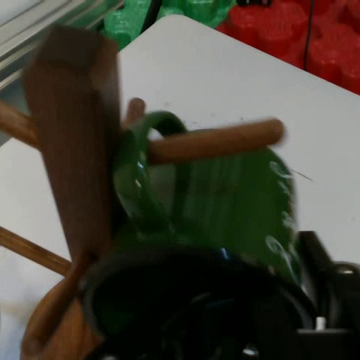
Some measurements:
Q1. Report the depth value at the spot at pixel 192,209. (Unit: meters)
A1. Close to 0.164 meters.

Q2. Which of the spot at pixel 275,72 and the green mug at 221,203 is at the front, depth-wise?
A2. It's the green mug at 221,203.

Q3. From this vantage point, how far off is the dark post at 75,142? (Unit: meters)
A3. That's 0.153 meters.

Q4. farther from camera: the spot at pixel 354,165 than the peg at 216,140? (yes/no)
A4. Yes

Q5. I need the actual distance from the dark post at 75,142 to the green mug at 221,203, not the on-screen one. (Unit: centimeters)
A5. Approximately 5.6 centimeters.

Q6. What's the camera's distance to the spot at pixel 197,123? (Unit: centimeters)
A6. Somewhere near 54.7 centimeters.

